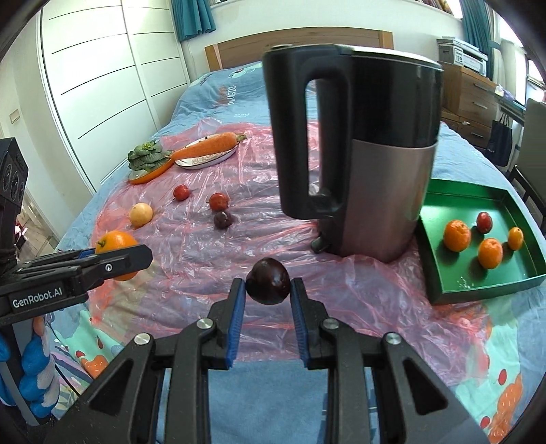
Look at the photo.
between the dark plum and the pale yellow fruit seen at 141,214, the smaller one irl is the dark plum.
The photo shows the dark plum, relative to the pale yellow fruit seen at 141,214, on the right.
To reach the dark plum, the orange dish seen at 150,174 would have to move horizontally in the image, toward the right.
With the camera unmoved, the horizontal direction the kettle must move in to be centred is left.
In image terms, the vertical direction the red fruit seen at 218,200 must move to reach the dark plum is down.
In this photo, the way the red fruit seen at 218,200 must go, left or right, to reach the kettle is right.
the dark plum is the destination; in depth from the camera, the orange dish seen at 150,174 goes closer
